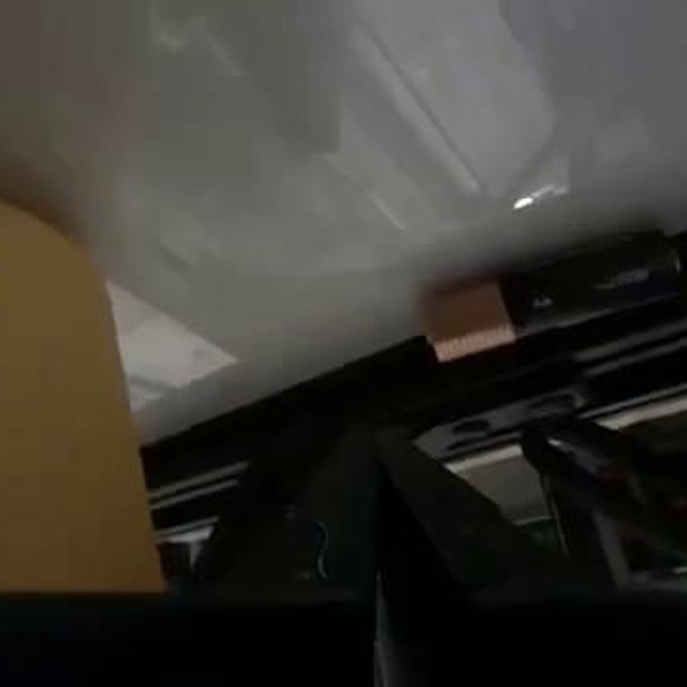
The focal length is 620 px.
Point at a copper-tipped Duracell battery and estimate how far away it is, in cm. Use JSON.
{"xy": [485, 313], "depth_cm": 11.9}
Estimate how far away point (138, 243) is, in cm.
9.5
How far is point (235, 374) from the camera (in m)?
0.145
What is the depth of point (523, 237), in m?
0.108
